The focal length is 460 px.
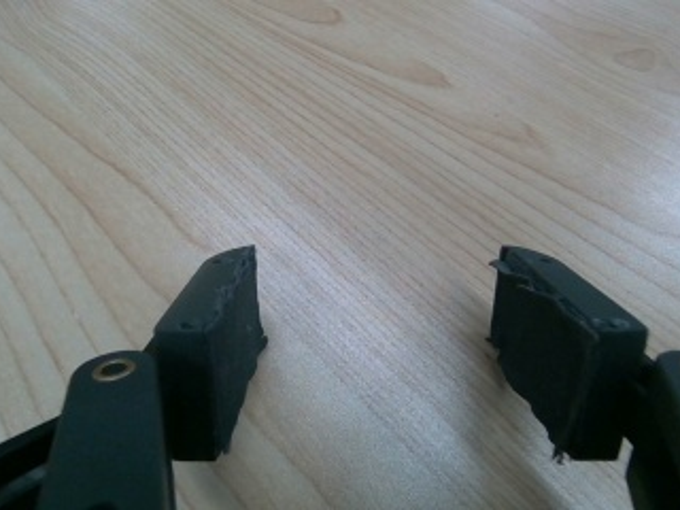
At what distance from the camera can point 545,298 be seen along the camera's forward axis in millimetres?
75

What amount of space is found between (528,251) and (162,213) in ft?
0.308

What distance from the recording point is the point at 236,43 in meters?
0.165

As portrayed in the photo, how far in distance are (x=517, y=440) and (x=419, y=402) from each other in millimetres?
21

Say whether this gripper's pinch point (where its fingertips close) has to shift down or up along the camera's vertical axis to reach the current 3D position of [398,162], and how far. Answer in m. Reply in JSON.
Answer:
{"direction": "up", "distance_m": 0.034}

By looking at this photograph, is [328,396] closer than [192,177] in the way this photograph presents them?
Yes

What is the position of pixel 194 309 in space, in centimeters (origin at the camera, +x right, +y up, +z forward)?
(-2.2, -0.8, 6.9)

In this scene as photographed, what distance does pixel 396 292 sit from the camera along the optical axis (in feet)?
0.375

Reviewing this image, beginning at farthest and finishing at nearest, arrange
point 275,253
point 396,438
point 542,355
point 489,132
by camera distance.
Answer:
point 489,132 → point 275,253 → point 396,438 → point 542,355

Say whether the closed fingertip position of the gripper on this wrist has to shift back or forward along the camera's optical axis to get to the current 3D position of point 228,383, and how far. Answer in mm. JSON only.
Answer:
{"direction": "back", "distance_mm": 40}

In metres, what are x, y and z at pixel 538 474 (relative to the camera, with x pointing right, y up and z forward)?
(0.040, -0.045, 0.093)

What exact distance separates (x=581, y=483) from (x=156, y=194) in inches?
4.90

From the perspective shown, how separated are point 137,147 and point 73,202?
0.025 meters

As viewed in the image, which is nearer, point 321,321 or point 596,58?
point 321,321

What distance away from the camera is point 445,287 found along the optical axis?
11.5 cm

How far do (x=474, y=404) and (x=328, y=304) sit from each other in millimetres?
40

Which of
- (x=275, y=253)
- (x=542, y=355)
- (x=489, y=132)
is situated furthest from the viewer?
(x=489, y=132)

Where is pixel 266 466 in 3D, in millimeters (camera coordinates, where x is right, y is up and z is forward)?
(-15, -43, 94)

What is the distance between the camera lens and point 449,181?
132mm

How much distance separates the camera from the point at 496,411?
100mm

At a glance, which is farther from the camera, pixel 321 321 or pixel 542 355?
pixel 321 321

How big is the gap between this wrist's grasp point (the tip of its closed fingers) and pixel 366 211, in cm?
2.4

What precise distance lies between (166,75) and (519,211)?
0.402 feet

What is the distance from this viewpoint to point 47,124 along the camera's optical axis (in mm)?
145

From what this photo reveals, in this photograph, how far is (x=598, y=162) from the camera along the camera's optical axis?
13.6cm

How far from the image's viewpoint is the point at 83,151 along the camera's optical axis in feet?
0.454

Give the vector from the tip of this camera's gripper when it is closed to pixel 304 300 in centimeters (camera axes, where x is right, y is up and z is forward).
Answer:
(-1.7, -0.5, 0.1)
